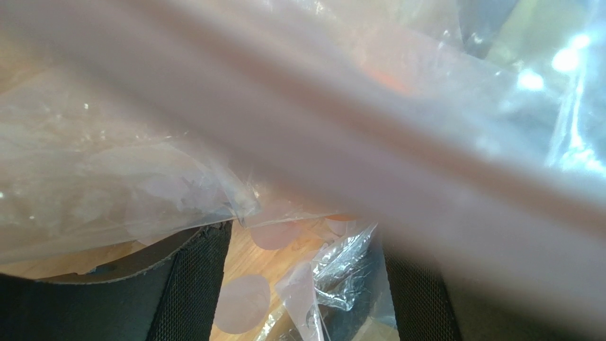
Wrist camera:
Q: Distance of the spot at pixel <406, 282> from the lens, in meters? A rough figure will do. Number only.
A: 0.11
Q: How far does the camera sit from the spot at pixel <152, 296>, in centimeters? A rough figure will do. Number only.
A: 7
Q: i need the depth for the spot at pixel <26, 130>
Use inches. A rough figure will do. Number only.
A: 4
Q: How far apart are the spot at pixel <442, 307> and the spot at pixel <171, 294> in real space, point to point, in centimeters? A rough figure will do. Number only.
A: 7
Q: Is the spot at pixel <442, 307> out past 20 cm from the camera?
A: No
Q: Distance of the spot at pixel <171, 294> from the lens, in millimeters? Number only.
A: 83
